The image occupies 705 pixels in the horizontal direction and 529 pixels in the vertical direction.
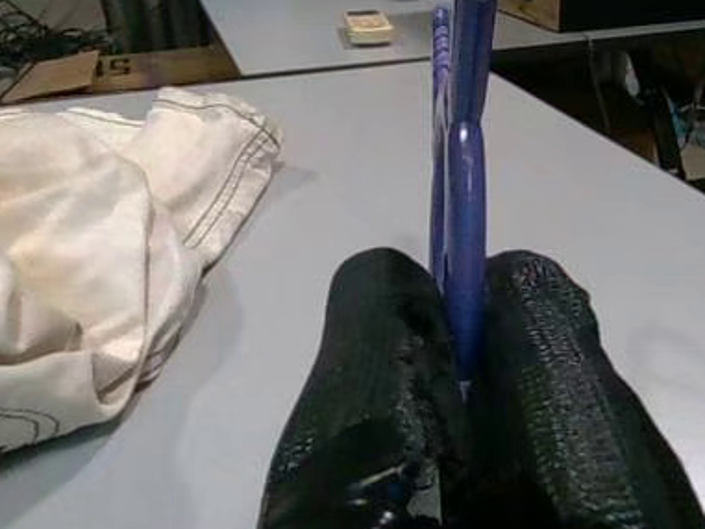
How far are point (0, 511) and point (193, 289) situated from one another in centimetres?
11.2

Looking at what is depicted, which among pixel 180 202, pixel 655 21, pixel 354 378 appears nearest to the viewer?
pixel 354 378

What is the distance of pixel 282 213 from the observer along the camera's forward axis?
0.426m

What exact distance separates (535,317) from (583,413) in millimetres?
14

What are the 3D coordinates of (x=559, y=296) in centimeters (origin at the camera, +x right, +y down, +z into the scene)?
(2.2, 0.3, 7.9)

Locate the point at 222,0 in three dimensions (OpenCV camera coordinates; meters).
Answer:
(-0.191, -0.392, 1.088)

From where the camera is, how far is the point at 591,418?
0.063 m

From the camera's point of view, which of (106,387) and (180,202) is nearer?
(106,387)

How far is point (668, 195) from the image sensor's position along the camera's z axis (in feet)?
1.410

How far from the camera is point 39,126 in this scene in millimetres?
368

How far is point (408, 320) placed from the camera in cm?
7.3

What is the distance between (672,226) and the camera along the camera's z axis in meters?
0.394

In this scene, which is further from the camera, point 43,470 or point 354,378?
point 43,470

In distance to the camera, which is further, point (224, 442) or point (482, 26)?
point (224, 442)

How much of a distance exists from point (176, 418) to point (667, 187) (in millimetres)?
319

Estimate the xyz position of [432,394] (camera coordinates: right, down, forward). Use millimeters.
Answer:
(7, 11, 65)

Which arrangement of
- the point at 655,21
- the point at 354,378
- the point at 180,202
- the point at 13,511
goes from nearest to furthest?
the point at 354,378, the point at 13,511, the point at 180,202, the point at 655,21

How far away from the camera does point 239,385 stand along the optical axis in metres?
0.294

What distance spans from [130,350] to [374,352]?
0.737 ft

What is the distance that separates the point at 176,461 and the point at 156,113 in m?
0.265

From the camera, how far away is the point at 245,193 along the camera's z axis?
1.404 feet

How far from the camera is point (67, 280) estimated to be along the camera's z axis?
28.1cm

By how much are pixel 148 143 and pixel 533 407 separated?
392 mm
